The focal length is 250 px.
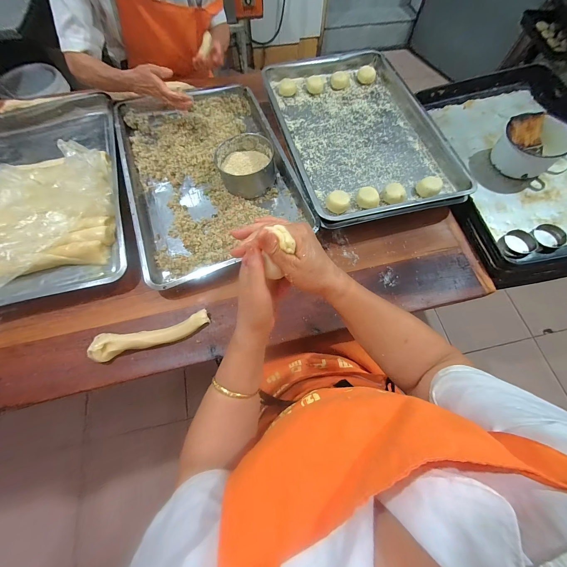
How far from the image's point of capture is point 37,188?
581 millimetres

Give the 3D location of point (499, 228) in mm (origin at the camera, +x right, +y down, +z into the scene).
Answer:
(540, -138, 626)

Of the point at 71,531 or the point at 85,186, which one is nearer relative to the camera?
the point at 85,186

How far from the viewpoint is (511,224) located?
0.62 m

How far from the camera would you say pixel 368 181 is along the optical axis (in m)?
0.63

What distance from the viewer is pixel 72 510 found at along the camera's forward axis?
45.98 inches

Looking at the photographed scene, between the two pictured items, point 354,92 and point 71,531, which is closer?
point 354,92

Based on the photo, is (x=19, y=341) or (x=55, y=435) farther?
(x=55, y=435)

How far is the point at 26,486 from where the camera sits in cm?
110.4

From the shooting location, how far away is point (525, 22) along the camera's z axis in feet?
4.64

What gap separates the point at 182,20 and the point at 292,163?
1.947ft

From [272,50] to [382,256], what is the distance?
2.07 metres

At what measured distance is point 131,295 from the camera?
0.56 metres

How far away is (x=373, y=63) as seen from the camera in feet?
2.56

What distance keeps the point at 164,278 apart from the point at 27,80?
1.61 m

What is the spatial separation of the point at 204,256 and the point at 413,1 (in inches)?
106.41

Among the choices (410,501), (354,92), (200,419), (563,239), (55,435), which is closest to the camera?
(410,501)

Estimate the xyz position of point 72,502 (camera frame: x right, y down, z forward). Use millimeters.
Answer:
(-982, 1023, 1170)

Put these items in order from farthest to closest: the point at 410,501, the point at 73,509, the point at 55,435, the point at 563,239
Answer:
1. the point at 73,509
2. the point at 55,435
3. the point at 563,239
4. the point at 410,501

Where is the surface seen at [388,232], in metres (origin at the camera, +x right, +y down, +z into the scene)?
(0.258, -0.124, 0.617)

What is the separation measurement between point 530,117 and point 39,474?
2166 mm

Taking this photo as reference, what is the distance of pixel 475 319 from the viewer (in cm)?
133.2

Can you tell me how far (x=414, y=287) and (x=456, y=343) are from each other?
3.878 ft
